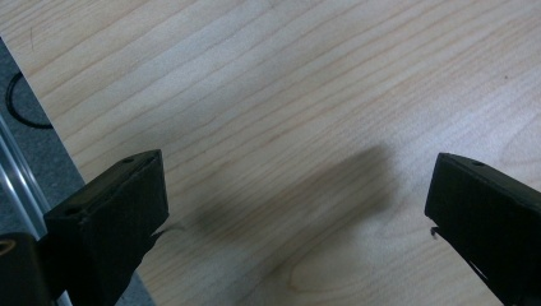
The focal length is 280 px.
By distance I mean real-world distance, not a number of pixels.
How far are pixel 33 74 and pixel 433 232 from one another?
0.617ft

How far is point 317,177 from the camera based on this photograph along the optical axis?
0.119m

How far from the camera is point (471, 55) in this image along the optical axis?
11.3 centimetres

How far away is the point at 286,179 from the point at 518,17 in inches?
4.42

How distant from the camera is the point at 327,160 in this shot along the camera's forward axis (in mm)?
117

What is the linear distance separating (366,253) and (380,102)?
6.5 centimetres

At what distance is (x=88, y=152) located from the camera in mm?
123

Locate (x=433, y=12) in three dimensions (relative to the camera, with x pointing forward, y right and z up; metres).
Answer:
(0.111, 0.066, 0.057)

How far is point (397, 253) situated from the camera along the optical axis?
0.119 meters

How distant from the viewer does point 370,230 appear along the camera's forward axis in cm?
11.9

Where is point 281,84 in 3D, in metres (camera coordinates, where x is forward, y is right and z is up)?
(0.117, 0.004, 0.029)

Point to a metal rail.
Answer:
(19,185)

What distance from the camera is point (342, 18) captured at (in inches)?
4.48

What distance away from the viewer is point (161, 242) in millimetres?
125

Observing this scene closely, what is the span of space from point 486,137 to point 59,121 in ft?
0.606
